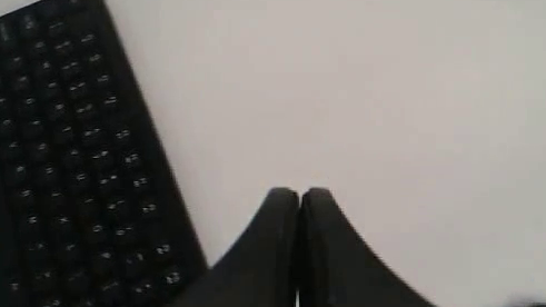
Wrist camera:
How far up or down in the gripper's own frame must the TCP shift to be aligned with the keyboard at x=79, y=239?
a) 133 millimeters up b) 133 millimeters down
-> b
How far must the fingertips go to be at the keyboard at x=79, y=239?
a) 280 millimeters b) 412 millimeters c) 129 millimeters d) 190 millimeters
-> a
